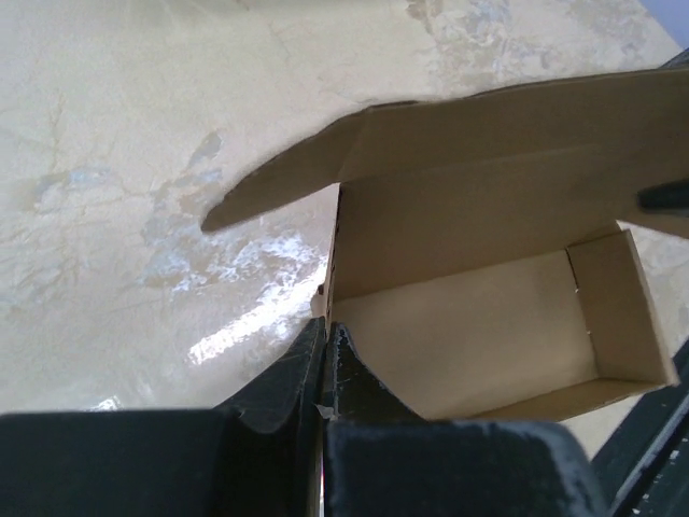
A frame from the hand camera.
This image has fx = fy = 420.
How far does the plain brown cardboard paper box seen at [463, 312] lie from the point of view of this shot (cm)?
Around 26.8 cm
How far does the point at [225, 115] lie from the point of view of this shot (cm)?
Around 29.9 cm
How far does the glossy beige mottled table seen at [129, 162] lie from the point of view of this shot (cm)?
Around 27.0 cm
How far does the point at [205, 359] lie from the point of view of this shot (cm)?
Around 24.5 cm
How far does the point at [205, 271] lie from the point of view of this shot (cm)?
Around 26.1 cm
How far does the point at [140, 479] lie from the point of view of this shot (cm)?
Around 3.0 cm
